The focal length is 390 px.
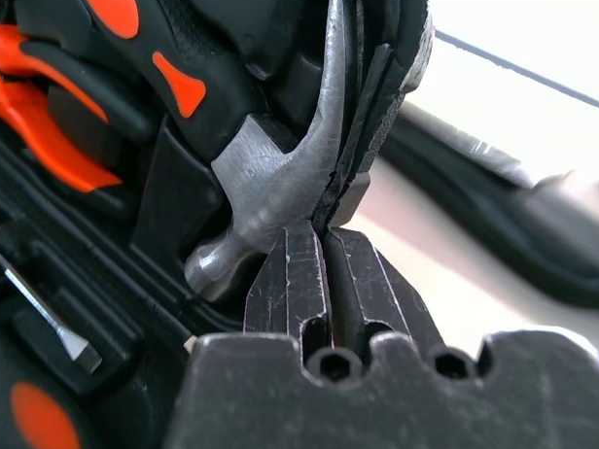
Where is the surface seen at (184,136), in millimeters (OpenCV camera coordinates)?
(-29, -23, 98)

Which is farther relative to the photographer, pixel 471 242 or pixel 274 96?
pixel 471 242

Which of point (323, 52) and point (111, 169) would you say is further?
point (111, 169)

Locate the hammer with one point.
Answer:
[288,158]

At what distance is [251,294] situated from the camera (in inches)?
2.48

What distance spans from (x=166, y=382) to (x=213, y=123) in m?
0.07

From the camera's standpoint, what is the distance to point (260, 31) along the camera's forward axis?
7.8cm

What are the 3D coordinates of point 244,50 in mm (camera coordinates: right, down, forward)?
(-12, -37, 81)

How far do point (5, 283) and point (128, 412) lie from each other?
0.06 meters

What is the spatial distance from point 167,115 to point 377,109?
5.5 cm

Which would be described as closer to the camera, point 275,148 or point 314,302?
point 314,302

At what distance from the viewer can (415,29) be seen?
66 mm

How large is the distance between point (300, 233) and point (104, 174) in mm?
91

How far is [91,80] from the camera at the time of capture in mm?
125

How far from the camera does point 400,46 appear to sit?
68mm

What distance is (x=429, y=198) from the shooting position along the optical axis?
0.30m

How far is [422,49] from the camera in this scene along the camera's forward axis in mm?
70

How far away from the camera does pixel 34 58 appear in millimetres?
151
